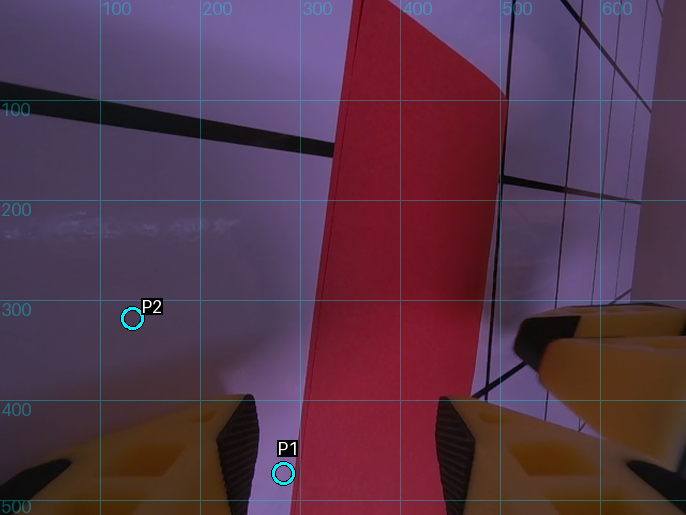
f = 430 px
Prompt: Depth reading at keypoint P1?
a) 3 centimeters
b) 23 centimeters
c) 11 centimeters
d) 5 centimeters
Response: c

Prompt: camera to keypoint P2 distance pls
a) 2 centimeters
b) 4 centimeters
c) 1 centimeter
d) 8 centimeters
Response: d

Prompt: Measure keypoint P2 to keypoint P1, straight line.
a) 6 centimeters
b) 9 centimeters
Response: a

